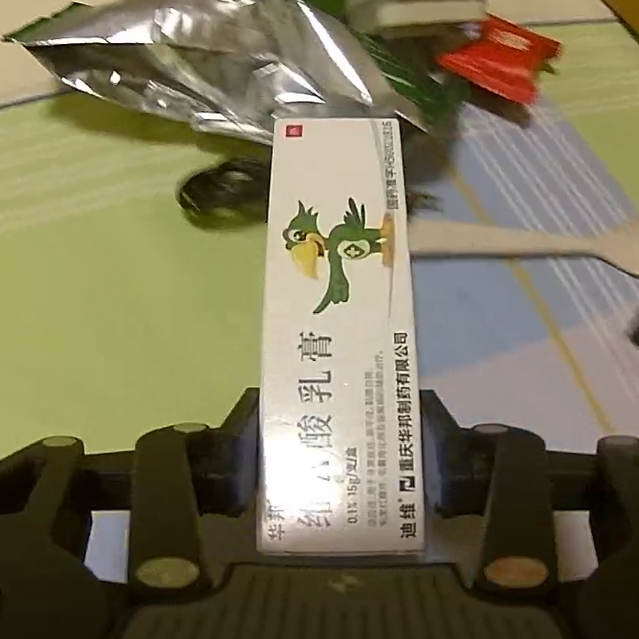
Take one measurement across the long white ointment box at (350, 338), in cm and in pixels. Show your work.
Physical span ≈ 3.7 cm
Edge pixels: (262, 338), (414, 338)
Span in the image = 414 − 262 = 152 px
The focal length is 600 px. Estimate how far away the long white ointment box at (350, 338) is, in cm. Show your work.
Depth = focal length × physical span / span in the image = 600 × 3.7 / 152 = 14.6 cm
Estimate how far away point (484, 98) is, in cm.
26.7
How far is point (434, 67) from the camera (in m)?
0.253
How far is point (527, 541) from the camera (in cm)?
6.6
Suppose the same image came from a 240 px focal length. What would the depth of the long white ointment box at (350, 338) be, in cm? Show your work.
Depth = focal length × physical span / span in the image = 240 × 3.7 / 152 = 5.8 cm
